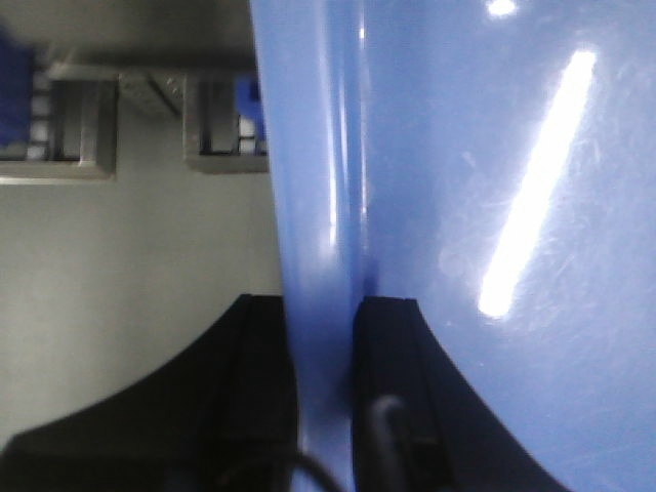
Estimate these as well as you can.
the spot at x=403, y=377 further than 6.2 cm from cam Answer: Yes
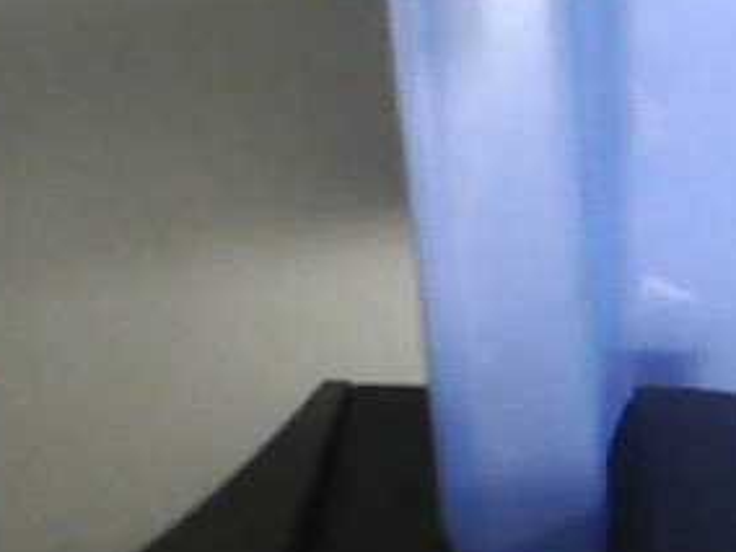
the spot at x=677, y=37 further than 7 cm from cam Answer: Yes
